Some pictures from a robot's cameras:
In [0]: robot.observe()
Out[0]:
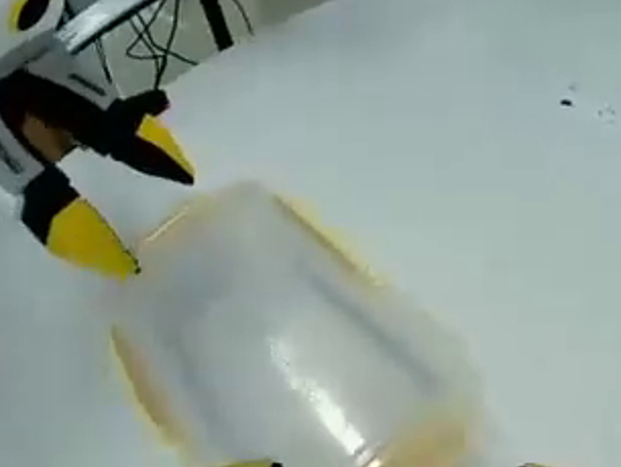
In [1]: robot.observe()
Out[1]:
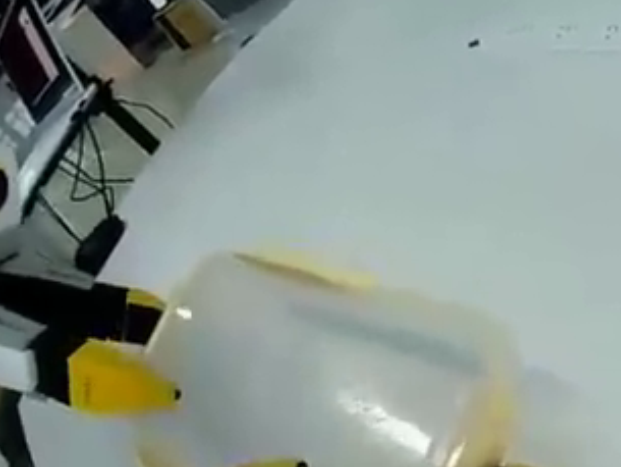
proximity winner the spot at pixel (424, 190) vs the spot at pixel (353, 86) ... the spot at pixel (424, 190)
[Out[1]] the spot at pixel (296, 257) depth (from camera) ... 303 mm
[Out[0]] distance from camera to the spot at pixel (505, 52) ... 410 mm
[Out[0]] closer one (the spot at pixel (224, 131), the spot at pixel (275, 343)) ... the spot at pixel (275, 343)
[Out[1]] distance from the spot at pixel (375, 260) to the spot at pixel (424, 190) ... 56 mm
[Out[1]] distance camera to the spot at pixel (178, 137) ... 633 mm
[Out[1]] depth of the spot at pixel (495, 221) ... 223 mm
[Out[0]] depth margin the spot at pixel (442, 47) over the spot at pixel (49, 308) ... 101 mm
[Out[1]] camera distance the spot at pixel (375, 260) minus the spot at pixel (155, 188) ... -304 mm
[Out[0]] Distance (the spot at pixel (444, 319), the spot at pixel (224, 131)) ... 314 mm
